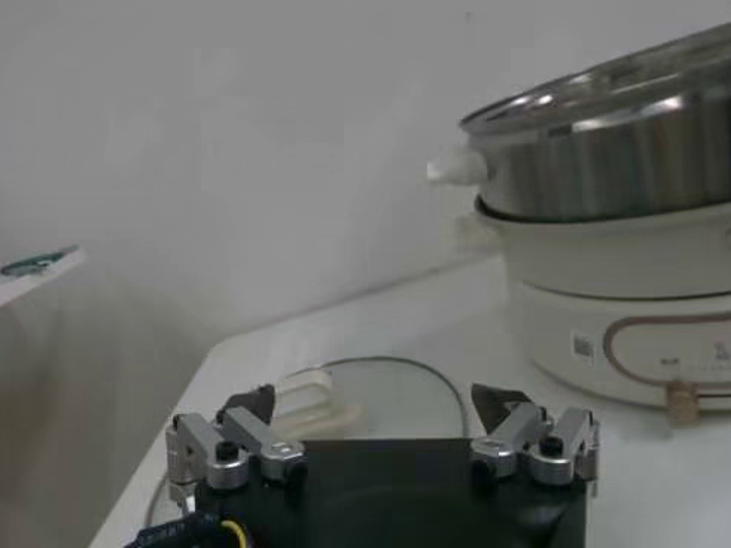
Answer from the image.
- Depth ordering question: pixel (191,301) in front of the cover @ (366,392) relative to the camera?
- no
